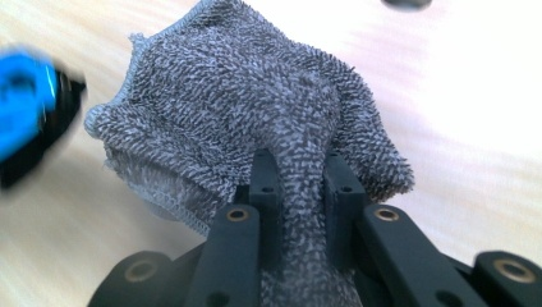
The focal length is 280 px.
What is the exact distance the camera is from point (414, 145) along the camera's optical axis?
208 millimetres

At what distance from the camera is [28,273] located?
0.645 ft

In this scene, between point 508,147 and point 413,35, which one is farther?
point 413,35

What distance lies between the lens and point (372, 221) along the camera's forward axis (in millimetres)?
64

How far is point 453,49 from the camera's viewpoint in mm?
245

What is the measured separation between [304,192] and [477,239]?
0.16 metres

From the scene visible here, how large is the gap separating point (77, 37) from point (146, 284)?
0.36 meters

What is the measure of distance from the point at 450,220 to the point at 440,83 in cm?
11.5

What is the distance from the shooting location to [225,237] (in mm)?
61

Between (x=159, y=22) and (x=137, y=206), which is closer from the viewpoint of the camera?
(x=137, y=206)

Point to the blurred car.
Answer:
(28, 105)

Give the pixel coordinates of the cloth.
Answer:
(256,108)

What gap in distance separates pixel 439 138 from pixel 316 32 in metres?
0.15

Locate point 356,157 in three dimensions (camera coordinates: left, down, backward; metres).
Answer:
(-0.029, 0.002, -0.096)

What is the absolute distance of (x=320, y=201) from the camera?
0.08 meters

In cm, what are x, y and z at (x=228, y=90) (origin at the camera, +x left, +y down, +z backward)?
(1.6, -2.3, -10.3)

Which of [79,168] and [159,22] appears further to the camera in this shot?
[159,22]

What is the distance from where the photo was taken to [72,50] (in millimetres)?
301

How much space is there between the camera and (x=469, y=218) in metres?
0.18
